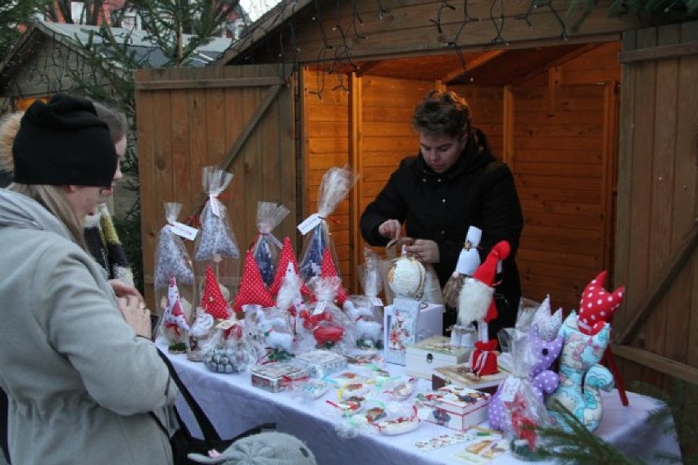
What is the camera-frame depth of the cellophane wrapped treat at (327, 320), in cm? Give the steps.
Edges: (320, 276), (342, 354)
Physical size parallel to the image plane ≈ 32.2 cm
Size in the image = √((342 − 320)² + (354 − 276)²) = 81 px
Focal length ≈ 710 px
Depth = focal length × physical size / size in the image = 710 × 32.2 / 81 = 282.2 cm
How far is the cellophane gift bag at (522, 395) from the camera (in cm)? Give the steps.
Edges: (519, 331), (536, 458)
Physical size parallel to the image plane ≈ 35.6 cm
Size in the image = √((536 − 519)² + (458 − 331)²) = 128 px
Depth = focal length × physical size / size in the image = 710 × 35.6 / 128 = 197.5 cm
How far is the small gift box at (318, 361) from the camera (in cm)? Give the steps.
Edges: (295, 358), (347, 365)
Physical size parallel to the image plane ≈ 19.0 cm
Size in the image = √((347 − 295)² + (365 − 358)²) = 52 px
Depth = focal length × physical size / size in the image = 710 × 19.0 / 52 = 259.4 cm
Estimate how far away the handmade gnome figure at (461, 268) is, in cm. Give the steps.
Edges: (480, 229), (448, 307)
Physical size parallel to the image plane ≈ 30.0 cm
Size in the image = √((480 − 448)² + (307 − 229)²) = 84 px
Depth = focal length × physical size / size in the image = 710 × 30.0 / 84 = 253.6 cm
